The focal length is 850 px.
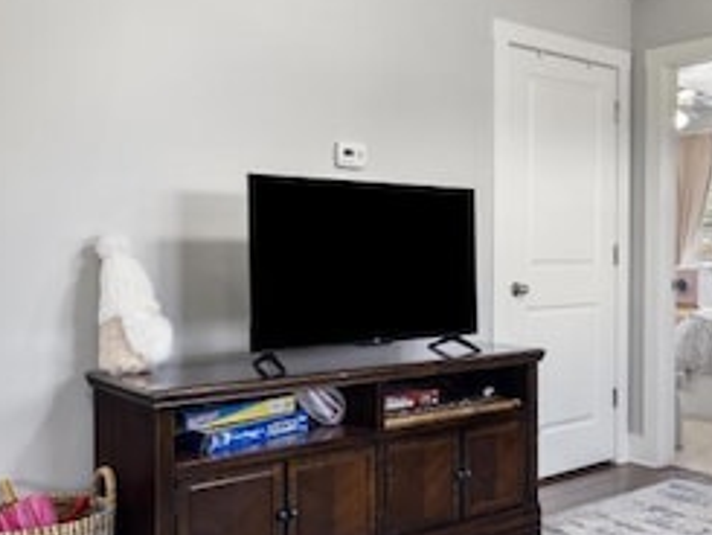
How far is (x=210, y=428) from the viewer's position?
2.53 meters

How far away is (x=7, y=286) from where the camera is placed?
2.67 meters

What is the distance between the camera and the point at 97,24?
110 inches

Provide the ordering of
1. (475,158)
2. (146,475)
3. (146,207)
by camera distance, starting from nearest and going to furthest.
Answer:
(146,475)
(146,207)
(475,158)

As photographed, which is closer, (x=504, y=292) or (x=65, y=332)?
(x=65, y=332)

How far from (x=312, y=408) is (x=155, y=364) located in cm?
53

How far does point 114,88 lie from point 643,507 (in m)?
2.73

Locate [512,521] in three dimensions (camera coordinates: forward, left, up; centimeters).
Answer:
(312, -59, -94)

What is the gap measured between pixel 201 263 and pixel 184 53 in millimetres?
719

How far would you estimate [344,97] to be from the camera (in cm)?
338

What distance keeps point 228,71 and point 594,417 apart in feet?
8.32

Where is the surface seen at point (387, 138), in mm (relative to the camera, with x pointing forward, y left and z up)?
(3523, -144, 539)

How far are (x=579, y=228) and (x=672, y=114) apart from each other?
0.80m

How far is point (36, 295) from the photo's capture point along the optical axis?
107 inches

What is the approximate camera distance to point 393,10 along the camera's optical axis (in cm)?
352

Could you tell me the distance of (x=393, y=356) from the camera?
10.9ft

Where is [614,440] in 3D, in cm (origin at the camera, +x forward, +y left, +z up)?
(438, -137, -91)

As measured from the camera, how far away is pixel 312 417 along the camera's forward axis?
2.88m

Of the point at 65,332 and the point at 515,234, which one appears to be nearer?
the point at 65,332

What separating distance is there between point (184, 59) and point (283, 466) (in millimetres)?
1410

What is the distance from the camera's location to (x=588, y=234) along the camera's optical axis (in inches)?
167

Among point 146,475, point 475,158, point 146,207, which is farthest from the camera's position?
point 475,158

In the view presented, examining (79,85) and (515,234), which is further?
(515,234)
